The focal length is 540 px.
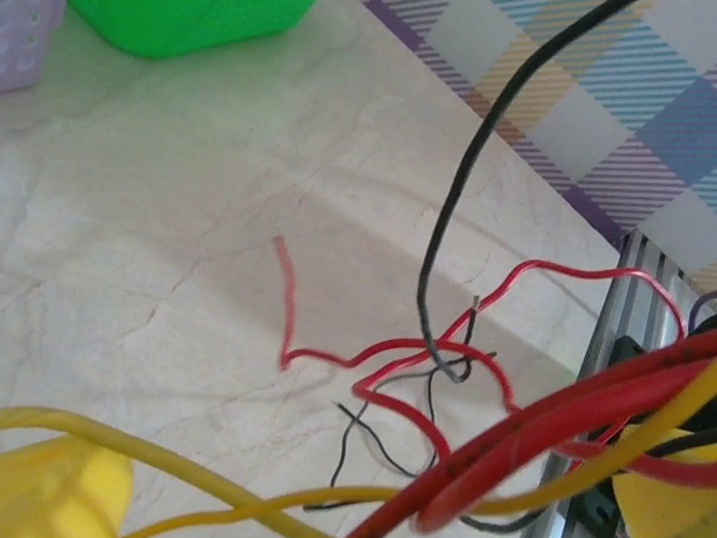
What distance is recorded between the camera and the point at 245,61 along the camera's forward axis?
436mm

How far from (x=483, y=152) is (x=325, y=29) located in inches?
7.97

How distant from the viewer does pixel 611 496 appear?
36.0 centimetres

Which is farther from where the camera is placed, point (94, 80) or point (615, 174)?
point (615, 174)

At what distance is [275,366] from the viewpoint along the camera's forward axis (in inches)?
11.83

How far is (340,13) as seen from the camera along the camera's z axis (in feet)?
1.861

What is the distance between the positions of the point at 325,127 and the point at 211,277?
0.188 m

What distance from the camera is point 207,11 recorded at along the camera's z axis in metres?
0.346

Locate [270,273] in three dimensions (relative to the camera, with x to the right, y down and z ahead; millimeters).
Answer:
(-54, 2, 333)

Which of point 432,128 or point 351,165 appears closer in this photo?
point 351,165

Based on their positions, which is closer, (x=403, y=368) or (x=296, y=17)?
(x=403, y=368)

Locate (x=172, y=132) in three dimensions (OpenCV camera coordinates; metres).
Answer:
(-0.122, -0.090, 0.354)

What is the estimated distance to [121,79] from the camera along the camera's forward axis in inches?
14.04

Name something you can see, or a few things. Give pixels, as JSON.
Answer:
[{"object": "cables", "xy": [443, 363]}]

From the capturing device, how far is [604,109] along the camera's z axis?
0.604m

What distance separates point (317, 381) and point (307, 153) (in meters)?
0.186

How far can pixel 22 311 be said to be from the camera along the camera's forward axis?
24.9cm
